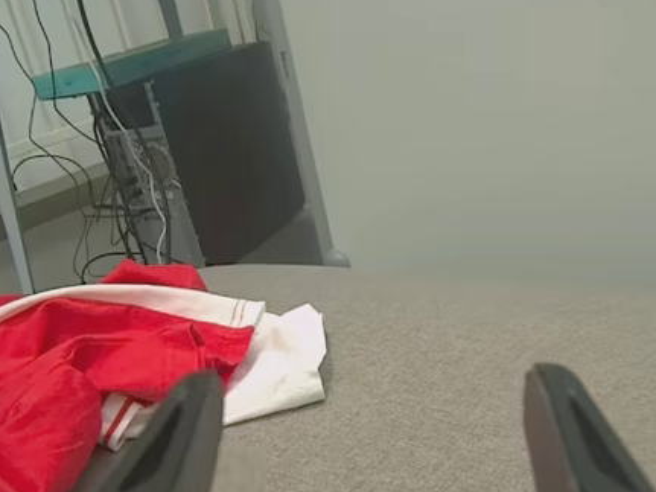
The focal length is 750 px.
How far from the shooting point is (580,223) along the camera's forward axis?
29.58 inches

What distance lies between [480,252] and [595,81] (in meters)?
0.23

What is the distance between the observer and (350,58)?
0.86 metres

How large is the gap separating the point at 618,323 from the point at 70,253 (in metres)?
2.10

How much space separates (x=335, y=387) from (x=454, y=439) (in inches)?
3.34

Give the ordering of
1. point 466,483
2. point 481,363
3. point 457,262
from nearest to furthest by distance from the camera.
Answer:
point 466,483 → point 481,363 → point 457,262

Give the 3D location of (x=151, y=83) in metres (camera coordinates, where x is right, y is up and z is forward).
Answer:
(-0.347, 0.316, 1.536)

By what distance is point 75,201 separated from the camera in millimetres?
2746

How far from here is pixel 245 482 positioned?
0.32 metres

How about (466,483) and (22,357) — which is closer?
(466,483)

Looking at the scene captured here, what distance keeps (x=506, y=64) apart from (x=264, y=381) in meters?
0.48

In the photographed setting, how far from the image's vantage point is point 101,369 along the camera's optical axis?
376mm

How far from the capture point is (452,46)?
77.2cm

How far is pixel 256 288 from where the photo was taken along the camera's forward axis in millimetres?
590

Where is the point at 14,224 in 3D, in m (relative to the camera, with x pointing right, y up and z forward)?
(-0.704, 0.043, 1.732)

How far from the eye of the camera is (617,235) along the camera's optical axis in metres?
0.73

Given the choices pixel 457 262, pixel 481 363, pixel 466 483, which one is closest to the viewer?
pixel 466 483

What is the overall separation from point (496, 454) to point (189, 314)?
21.0cm

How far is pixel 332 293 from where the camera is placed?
533 mm

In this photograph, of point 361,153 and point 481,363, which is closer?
point 481,363

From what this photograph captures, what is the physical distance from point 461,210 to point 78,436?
0.59 meters

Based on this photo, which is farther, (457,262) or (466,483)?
(457,262)

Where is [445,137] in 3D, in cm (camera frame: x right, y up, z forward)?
(12.6, 11.5, 82.0)
